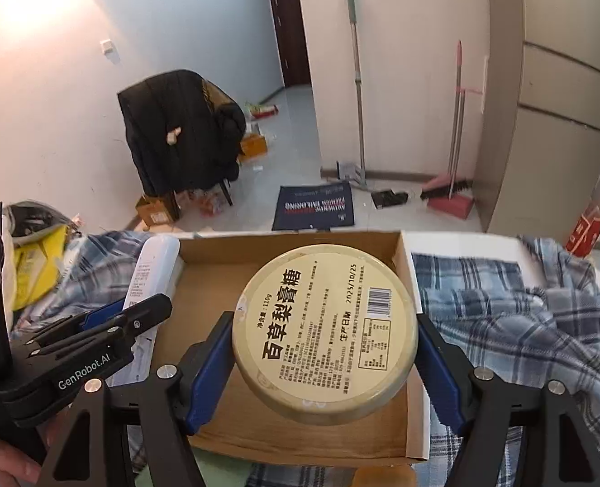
Q1. I want to know how far the box @ [286, 424] is from the camera. Measure in centimeters. Return JSON.
A1. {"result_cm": 17.2}

Q2. Estimate how far from the lens the remote @ [149, 274] is. Measure in centimeters. Return JSON.
A2. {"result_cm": 18.7}

Q3. Tell me the distance between the camera and the round cream tin @ [326, 335]. Measure in centimeters. Return JSON.
A3. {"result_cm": 8.9}

Q4. Give the depth of pixel [417, 436] relative to the camera. Measure in centimeters. Return JSON.
A4. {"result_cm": 12.7}

Q5. Which one is more distant from the lens: pixel [249, 94] or pixel [354, 39]? Return JSON.
A5. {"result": "pixel [249, 94]"}

Q6. Which sits further from the lens, pixel [318, 357] or pixel [207, 443]? Return JSON.
A6. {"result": "pixel [207, 443]"}

Q7. Determine whether pixel [472, 225] or pixel [244, 207] is closer to the camera. Return JSON.
A7. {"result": "pixel [472, 225]"}

